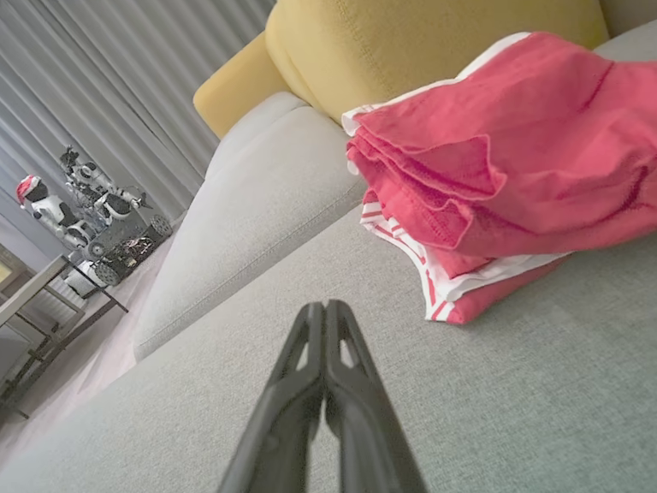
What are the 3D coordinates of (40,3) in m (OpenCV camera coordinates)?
(-2.159, -1.821, 3.194)

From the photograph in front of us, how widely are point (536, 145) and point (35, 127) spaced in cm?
421.2

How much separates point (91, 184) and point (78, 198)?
0.681 ft

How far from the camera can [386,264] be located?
1.040 feet

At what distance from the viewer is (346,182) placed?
682mm

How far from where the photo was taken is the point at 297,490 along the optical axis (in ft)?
0.196

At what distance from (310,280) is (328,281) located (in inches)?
1.06

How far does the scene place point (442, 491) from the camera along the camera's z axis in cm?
17.1

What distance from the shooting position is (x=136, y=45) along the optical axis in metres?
3.399

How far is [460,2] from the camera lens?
51.9 cm

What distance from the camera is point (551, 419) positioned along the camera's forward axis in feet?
0.550

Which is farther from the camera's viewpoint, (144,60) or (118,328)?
(144,60)

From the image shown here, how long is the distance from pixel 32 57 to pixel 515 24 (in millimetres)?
3942

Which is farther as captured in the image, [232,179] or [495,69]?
[232,179]

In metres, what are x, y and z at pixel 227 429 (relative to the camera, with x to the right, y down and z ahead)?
(-0.069, 0.125, 0.278)

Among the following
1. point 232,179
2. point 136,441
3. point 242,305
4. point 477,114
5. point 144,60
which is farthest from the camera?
point 144,60

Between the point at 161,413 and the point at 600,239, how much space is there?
346mm

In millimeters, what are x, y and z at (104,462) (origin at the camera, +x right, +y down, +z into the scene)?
(-198, 191, 352)

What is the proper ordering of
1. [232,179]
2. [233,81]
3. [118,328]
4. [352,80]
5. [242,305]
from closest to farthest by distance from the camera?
[242,305] → [352,80] → [232,179] → [118,328] → [233,81]

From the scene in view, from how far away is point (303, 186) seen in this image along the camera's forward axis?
29.02 inches

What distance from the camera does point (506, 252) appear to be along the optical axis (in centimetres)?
19.0

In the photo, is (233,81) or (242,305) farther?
(233,81)

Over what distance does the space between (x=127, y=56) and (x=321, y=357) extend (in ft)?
13.099
